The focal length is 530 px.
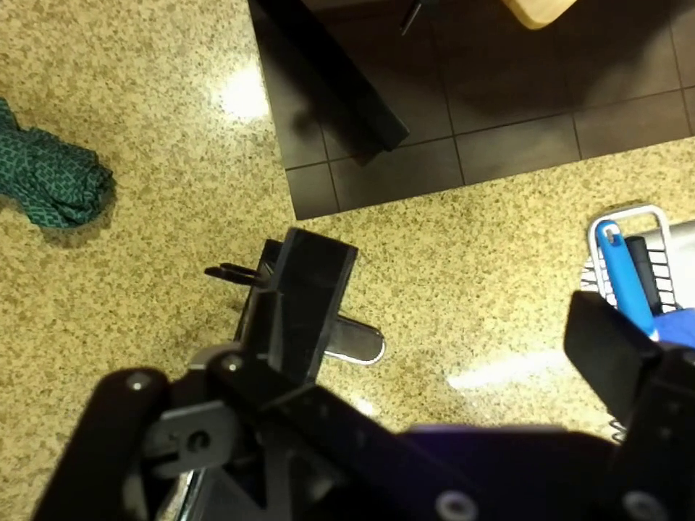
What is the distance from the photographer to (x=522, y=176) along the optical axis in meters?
0.555

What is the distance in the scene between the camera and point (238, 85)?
50.5 cm

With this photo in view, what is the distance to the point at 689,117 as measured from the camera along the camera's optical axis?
1582mm

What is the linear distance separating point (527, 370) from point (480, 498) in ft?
1.714

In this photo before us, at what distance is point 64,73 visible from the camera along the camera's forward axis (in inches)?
18.81

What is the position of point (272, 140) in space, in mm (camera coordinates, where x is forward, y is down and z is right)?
(511, -116, -73)

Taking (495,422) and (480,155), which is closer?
(495,422)

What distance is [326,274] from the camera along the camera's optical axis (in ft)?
0.726

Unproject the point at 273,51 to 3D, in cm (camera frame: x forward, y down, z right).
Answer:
(136.0, -53.9, -19.1)

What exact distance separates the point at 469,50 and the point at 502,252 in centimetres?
109.1

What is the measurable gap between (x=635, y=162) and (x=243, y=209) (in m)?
0.417

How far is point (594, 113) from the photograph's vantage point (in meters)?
1.533

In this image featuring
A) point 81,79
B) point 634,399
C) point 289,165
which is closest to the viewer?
point 634,399

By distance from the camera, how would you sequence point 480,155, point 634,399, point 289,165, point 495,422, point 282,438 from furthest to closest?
point 480,155
point 289,165
point 495,422
point 634,399
point 282,438

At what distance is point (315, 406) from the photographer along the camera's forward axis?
9.3cm

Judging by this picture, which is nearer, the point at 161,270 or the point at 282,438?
the point at 282,438

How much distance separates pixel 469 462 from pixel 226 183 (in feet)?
1.475

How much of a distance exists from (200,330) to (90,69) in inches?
10.30

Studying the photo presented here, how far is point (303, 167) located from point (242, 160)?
88.3 centimetres

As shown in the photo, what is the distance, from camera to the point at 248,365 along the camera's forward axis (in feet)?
0.372

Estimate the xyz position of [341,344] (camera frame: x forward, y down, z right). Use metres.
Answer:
(0.256, 0.040, -0.003)

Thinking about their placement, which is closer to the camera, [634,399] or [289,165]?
[634,399]

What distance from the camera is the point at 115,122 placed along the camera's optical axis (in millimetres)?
486
